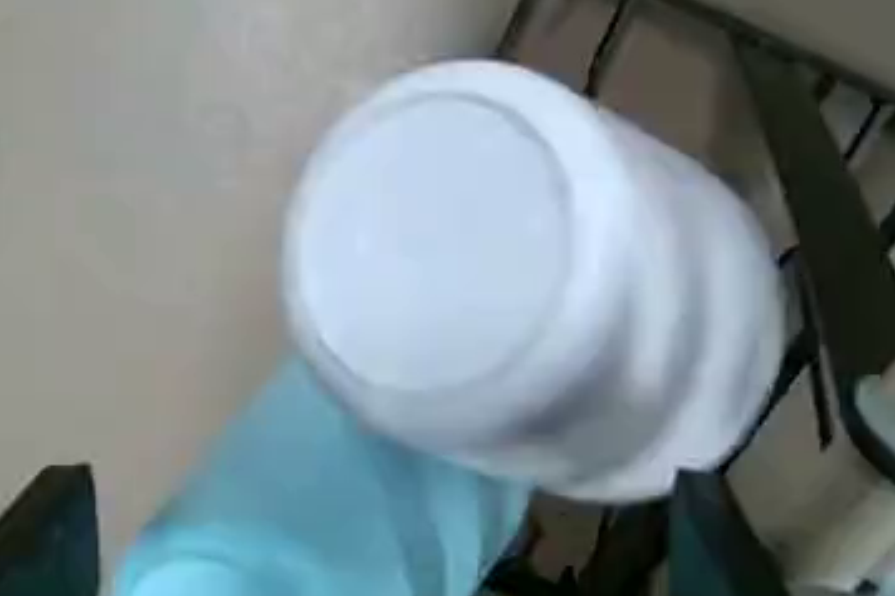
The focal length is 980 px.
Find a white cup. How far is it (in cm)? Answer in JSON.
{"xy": [529, 290], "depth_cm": 15.7}
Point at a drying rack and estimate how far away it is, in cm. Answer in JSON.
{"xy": [858, 323], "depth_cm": 14.3}
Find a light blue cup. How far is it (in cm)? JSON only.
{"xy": [323, 549], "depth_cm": 17.4}
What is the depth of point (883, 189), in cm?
29.1
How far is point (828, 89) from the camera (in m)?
0.282
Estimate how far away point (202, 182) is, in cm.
32.5
